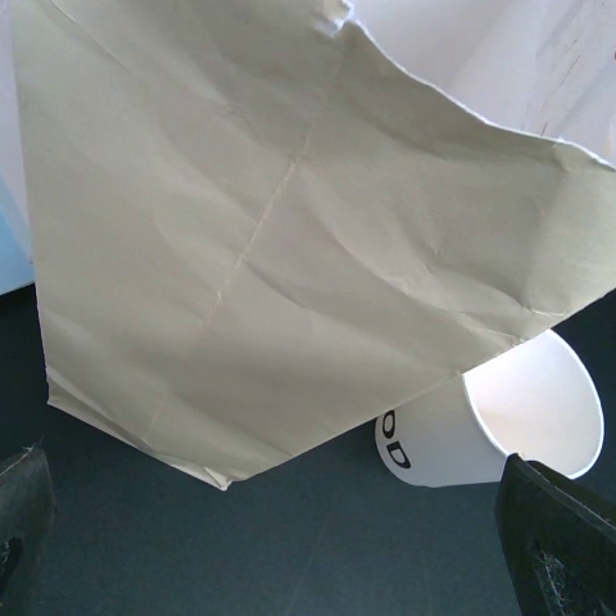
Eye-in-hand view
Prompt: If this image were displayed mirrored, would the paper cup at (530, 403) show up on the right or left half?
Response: left

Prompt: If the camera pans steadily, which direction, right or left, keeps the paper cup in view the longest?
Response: right

